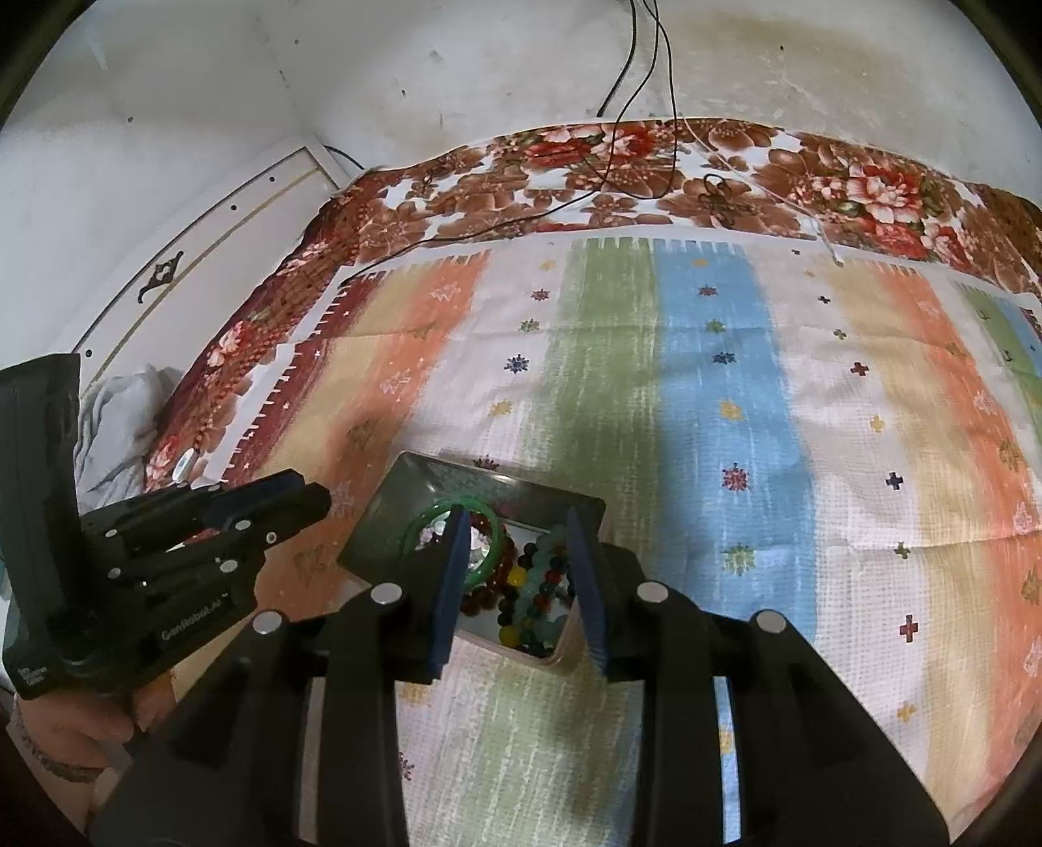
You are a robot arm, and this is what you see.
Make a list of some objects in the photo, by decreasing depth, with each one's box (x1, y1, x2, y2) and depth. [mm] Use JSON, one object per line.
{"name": "metal tray", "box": [338, 452, 607, 667], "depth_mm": 272}
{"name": "green bangle", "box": [402, 496, 505, 592], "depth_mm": 252}

